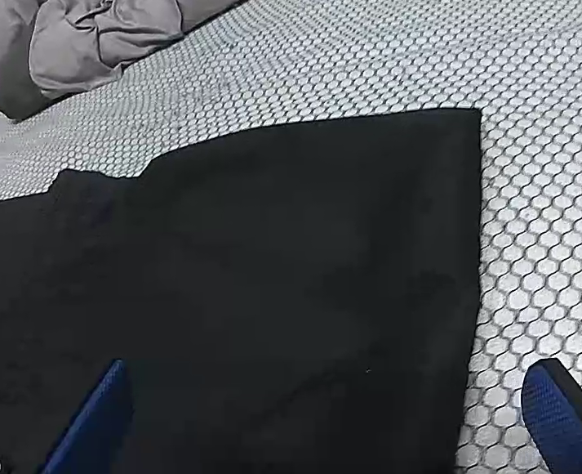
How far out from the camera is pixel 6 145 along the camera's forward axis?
61.1cm

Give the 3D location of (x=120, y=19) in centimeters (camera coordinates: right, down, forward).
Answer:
(-22.0, -27.4, 57.7)

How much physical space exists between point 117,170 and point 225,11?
26.4 cm

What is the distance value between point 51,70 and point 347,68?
421mm

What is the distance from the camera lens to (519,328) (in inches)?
7.26

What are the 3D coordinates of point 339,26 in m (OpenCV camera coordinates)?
(0.041, -0.187, 0.423)

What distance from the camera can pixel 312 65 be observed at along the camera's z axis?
39.6cm

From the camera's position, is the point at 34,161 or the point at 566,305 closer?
the point at 566,305

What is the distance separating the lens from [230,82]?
0.435 metres

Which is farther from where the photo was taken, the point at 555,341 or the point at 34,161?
the point at 34,161

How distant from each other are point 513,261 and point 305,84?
233 millimetres

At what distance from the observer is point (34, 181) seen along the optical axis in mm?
494

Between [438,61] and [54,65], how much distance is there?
0.494m

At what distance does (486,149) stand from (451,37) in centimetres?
13.4

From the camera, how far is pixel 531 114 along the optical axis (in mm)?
259

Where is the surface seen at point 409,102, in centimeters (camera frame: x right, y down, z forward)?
(7.6, -8.7, 31.4)

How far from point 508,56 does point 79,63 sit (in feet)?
1.654

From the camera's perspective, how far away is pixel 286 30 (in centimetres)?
45.9

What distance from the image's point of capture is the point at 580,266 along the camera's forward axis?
7.43 inches

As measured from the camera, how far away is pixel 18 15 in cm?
68.3
